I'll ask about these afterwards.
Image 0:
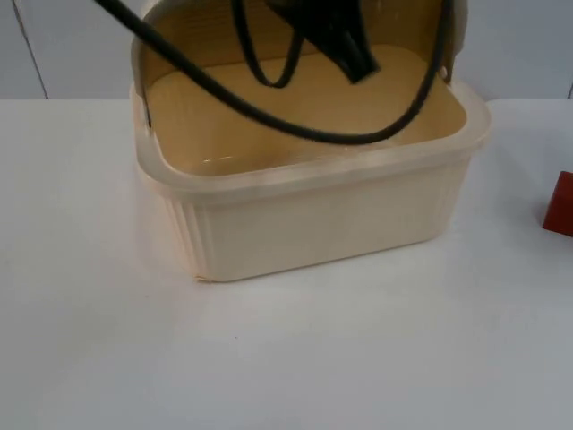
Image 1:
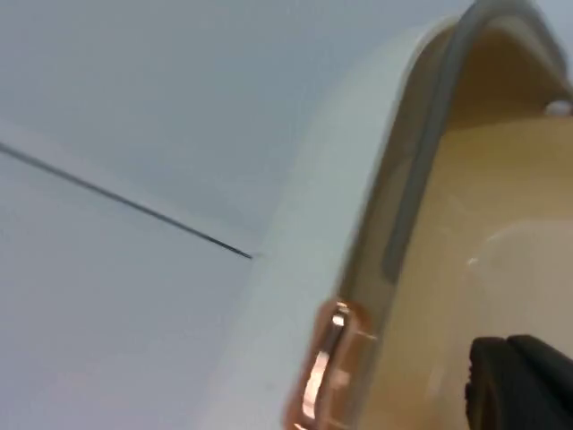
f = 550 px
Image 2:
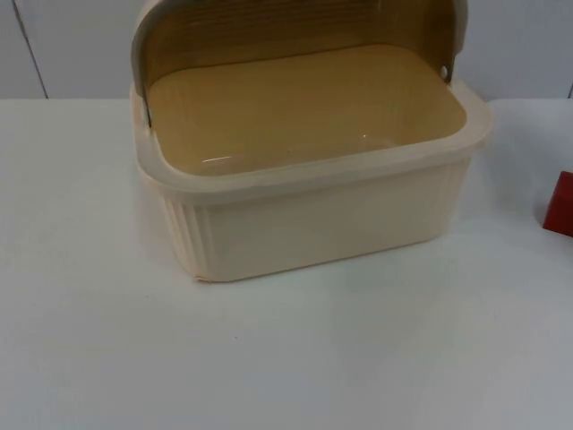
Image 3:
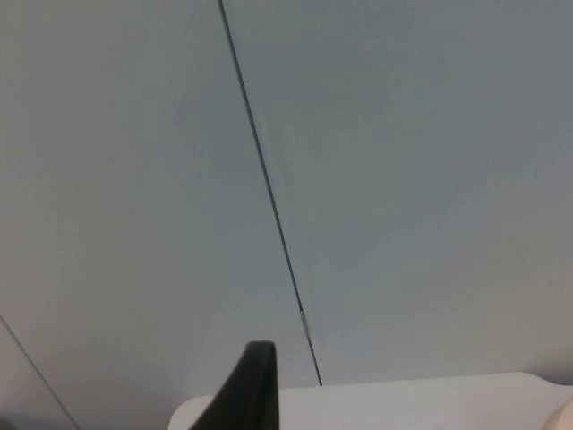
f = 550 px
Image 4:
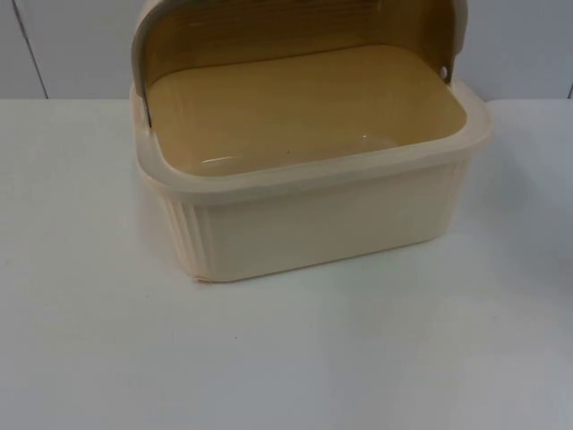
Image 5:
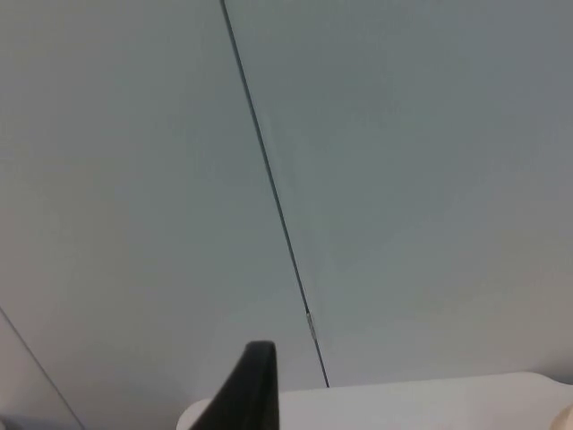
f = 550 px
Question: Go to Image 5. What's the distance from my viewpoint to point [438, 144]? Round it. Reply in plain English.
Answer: Approximately 53 centimetres.

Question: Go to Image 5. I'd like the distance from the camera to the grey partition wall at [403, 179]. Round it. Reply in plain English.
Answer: The depth is 56 centimetres.

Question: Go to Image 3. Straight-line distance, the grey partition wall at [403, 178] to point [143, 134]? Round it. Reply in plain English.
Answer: Roughly 26 centimetres.

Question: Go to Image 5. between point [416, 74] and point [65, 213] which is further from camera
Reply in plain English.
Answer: That would be point [65, 213].

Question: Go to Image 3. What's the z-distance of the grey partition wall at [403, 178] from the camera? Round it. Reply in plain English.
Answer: Somewhere near 56 centimetres.

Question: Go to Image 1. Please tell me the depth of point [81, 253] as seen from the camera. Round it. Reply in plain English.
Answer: Roughly 38 centimetres from the viewpoint.

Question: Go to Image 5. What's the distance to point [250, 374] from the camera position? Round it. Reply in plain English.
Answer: 10 centimetres or so.

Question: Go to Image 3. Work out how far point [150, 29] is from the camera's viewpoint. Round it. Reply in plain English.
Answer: 49 centimetres, roughly.

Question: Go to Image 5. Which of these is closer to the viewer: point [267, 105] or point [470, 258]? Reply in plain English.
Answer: I'd say point [267, 105].

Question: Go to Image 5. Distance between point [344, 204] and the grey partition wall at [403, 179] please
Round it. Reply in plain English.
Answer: Estimated: 7 centimetres.

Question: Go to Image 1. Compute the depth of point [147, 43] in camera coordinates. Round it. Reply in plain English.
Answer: 36 centimetres, roughly.

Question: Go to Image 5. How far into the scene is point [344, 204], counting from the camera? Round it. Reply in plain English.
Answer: 58 centimetres.

